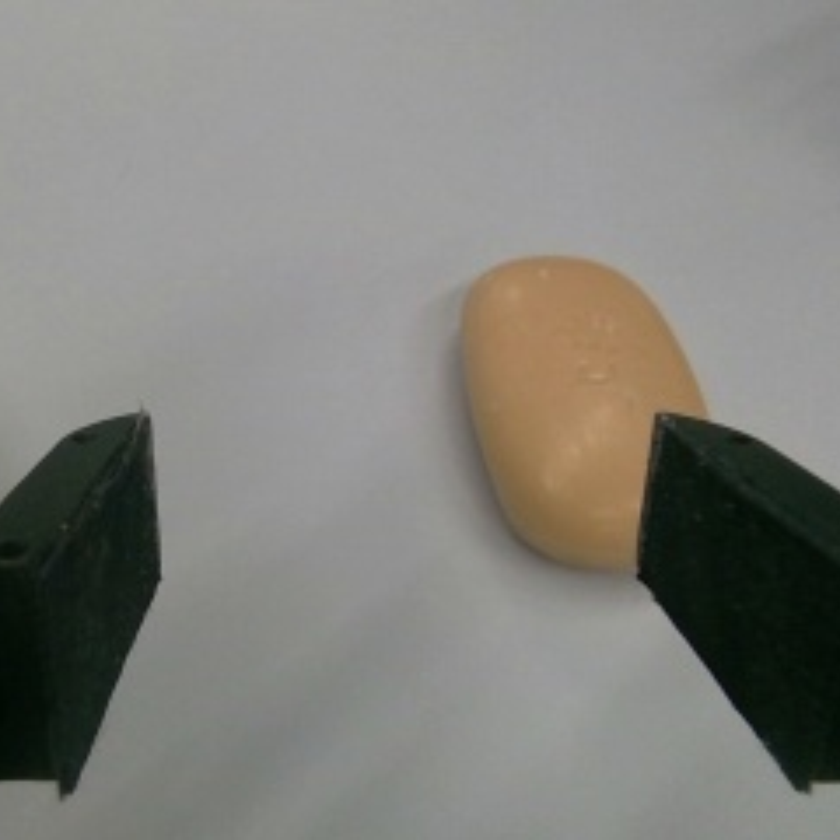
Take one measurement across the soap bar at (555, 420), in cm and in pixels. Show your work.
Actual size ≈ 5.5 cm
Edge pixels: (479, 443), (694, 379)
Size in pixels = √((694 - 479)² + (443 - 379)²) = 224 px
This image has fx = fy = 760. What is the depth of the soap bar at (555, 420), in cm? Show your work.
Distance = focal length · actual size / size in pixels = 760 · 5.5 / 224 = 18.7 cm
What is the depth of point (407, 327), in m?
0.220
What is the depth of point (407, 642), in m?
0.166
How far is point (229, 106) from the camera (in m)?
0.277
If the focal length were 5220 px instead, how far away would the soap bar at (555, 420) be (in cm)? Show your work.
Distance = focal length · actual size / size in pixels = 5220 · 5.5 / 224 = 128.2 cm
